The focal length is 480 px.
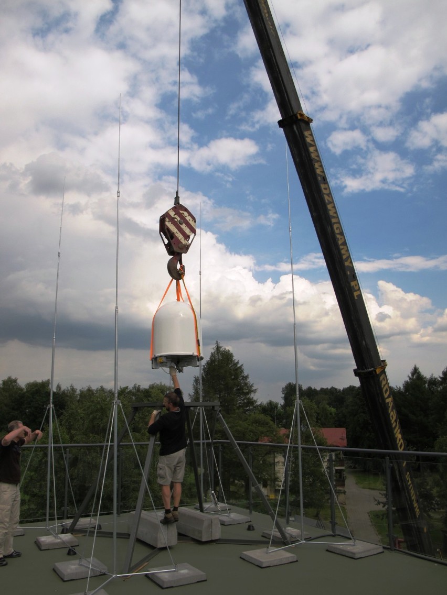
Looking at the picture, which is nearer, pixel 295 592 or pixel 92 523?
pixel 295 592

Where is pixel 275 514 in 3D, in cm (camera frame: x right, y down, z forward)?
(55, 228, 507)

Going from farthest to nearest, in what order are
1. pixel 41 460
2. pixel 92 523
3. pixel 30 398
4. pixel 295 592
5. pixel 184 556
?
pixel 30 398
pixel 41 460
pixel 92 523
pixel 184 556
pixel 295 592

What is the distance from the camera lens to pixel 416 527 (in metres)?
5.33

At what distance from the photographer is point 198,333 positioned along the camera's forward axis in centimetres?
573

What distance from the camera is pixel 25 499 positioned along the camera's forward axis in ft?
23.2

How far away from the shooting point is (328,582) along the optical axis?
13.4 feet

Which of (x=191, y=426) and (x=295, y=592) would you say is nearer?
(x=295, y=592)

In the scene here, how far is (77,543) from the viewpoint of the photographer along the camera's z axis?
209 inches

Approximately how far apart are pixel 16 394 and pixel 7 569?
54734 mm

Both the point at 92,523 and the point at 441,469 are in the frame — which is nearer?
the point at 441,469

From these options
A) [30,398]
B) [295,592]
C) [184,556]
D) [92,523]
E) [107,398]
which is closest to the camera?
[295,592]

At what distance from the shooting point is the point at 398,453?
5047 mm

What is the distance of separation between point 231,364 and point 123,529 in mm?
37341

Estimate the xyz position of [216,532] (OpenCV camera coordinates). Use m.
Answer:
(-0.07, 2.59, 5.30)

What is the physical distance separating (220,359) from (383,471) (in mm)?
38155

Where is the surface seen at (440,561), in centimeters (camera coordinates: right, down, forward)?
(206, 251, 457)

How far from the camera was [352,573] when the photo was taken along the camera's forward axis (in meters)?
4.32

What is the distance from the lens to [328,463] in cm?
576

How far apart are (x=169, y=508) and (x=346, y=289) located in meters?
3.65

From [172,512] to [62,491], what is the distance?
2.48 m

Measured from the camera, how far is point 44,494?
713 cm

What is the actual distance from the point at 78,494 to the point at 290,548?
3.42 metres
